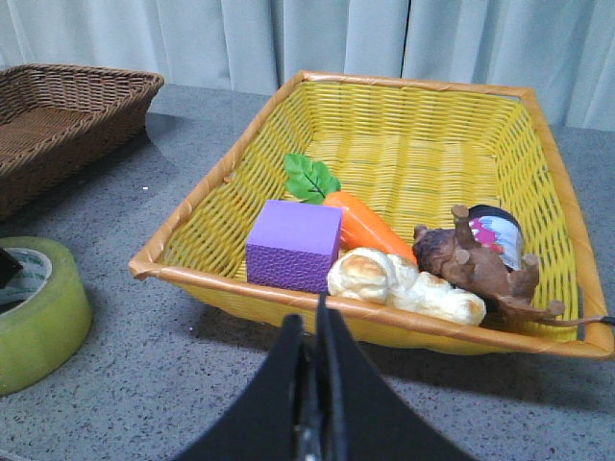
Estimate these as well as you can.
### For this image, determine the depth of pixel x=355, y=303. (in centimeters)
27.7 centimeters

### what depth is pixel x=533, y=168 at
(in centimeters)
44.4 centimeters

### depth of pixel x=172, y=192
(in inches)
20.2 inches

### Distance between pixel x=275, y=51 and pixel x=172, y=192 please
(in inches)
13.9 inches

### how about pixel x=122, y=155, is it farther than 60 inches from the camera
no

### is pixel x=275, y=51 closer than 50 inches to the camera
yes

